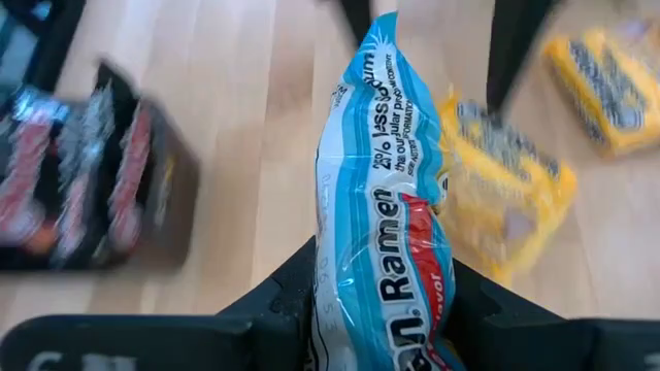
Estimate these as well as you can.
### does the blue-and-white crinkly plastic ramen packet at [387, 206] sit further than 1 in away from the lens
yes

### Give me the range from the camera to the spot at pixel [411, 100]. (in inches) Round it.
Maybe 3 in.

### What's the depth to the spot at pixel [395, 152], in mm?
I'd say 79 mm.

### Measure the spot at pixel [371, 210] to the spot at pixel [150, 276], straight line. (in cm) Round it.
29 cm or so.

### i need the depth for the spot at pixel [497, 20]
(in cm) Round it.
The depth is 17 cm.

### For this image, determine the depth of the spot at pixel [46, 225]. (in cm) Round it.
About 23 cm.

